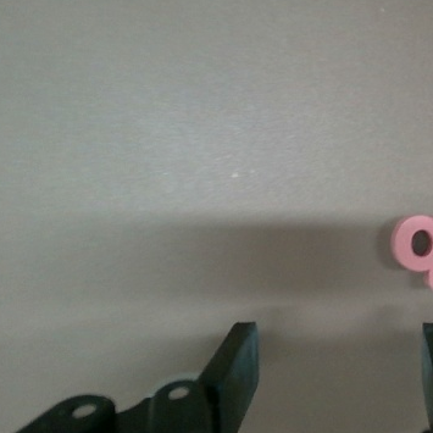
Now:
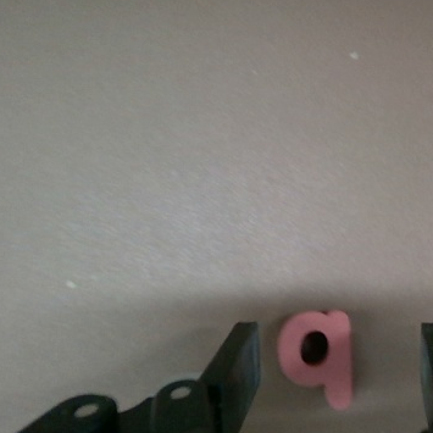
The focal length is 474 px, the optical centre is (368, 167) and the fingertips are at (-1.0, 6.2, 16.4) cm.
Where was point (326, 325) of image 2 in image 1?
[431, 226]
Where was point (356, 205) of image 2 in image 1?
out of view
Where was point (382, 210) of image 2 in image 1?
out of view
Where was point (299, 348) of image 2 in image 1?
[410, 241]
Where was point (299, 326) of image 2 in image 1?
[410, 225]
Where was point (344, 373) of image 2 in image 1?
out of view
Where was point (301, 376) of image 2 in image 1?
[411, 262]
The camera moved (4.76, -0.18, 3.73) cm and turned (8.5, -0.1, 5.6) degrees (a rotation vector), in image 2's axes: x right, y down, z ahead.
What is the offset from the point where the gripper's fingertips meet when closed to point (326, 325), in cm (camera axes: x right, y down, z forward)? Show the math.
Same point in image 1: (431, 226)
Lens distortion: small
With the camera's turn undone = (431, 226) rotated by (-8.5, 0.1, -5.6) degrees = (443, 292)
Disparity in x = 443 - 326 = 117 px
Pixels from centre = 443 - 368 = 75 px
Depth = (focal length * move right - pixels from centre * move ahead) / disparity = (474 * 4.76 - 75 * 3.73) / 117 = (2256.24 - 279.75) / 117 = 1976.49 / 117 = 16.9 cm
Right of the camera = (x - centre x) * depth / focal length = (326 - 368) * 16.9 / 474 = -1.5 cm
Down from the camera = (y - centre y) * depth / focal length = (325 - 167) * 16.9 / 474 = 5.6 cm
Offset = (right, down, depth) - fingertips = (-1.5, 5.6, 16.9) - (-1.0, 6.2, 16.4) = (-0.5, -0.6, 0.5) cm
Between the fingers? maybe
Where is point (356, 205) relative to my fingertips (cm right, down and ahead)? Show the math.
Same point in image 1: out of view, so can't triangulate
Depth ≈ 18.8 cm
Right of the camera = (x - centre x) * depth / focal length = (356 - 368) * 18.8 / 474 = -0.5 cm
Down from the camera = (y - centre y) * depth / focal length = (205 - 167) * 18.8 / 474 = 1.5 cm
Offset = (right, down, depth) - fingertips = (-0.5, 1.5, 18.8) - (-1.0, 6.2, 16.4) = (0.5, -4.7, 2.4) cm
Between the fingers? no
